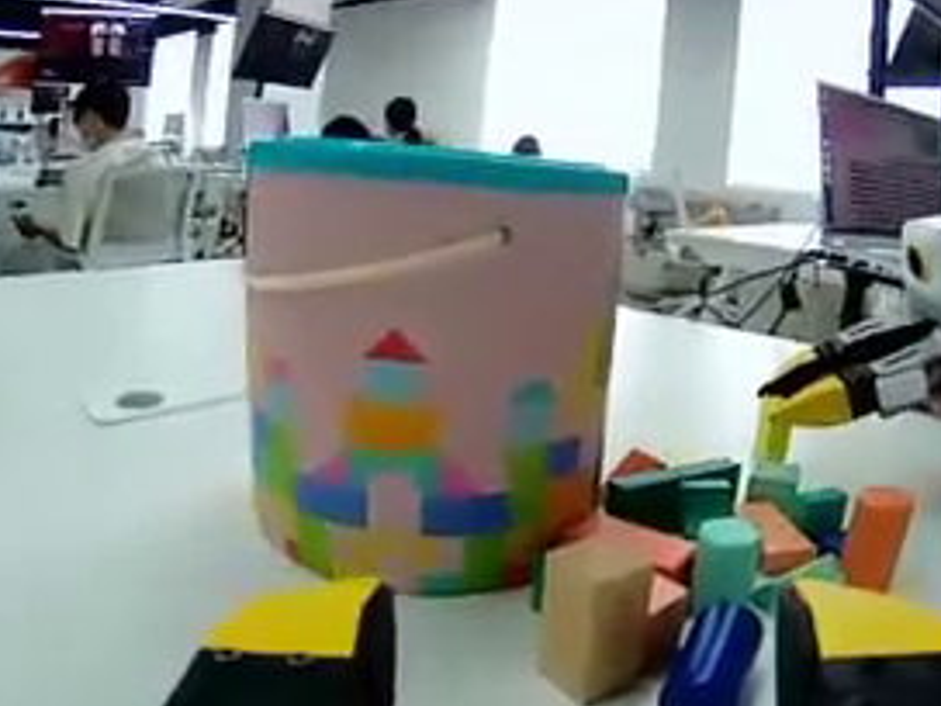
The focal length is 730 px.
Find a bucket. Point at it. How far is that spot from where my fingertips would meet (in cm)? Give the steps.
Where the fingertips would meet: pixel (553, 557), depth ≈ 12.4 cm
Bucket: pixel (430, 282), depth ≈ 29.0 cm
Forward = object depth - fingertip depth = 29.0 - 12.4 = 16.6 cm
Right of the fingertips ≈ -5.3 cm
Down from the fingertips ≈ -4.8 cm
Total distance = √(forward² + right² + down²) = √(16.6² + (-5.3)² + (-4.8)²) = 18.1 cm
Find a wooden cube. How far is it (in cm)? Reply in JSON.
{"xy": [600, 576], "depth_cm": 24.5}
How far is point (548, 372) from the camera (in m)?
0.317
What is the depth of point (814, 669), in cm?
8.3
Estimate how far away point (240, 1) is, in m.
5.970
